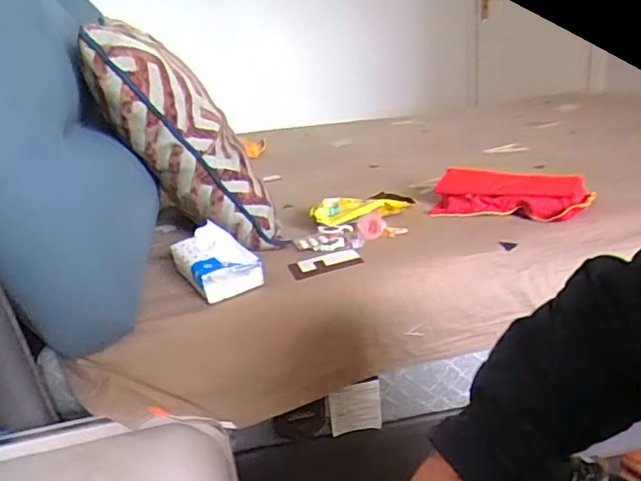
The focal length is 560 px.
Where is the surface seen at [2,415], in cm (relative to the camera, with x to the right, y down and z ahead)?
(-37.8, 20.8, 66.1)

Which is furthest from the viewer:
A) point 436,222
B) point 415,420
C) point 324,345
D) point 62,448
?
point 436,222

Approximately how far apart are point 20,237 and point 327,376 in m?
0.484

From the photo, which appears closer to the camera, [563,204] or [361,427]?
[361,427]

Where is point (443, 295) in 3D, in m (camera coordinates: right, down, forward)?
(0.184, 0.081, 0.828)

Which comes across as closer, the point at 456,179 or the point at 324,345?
the point at 324,345

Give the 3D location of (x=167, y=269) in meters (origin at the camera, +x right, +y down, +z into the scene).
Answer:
(-0.245, 0.046, 0.887)

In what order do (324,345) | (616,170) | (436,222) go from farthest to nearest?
(616,170) → (436,222) → (324,345)

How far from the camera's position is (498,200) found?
3.299ft

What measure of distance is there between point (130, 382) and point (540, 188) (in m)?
0.741

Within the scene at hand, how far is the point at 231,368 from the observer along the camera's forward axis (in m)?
0.758

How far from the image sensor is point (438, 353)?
845 mm

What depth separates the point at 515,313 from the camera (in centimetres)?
85.6

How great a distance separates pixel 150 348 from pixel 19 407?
0.163 meters

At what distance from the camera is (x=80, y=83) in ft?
2.623

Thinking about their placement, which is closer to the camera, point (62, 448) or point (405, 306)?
point (62, 448)

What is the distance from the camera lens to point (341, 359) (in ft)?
2.611

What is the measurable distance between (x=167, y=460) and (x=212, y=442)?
0.216 ft

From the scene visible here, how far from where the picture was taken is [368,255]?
87.6 centimetres

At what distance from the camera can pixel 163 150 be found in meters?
0.840

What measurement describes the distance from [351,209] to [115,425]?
515 mm

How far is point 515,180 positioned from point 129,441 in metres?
0.768

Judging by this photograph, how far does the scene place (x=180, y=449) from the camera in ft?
2.138
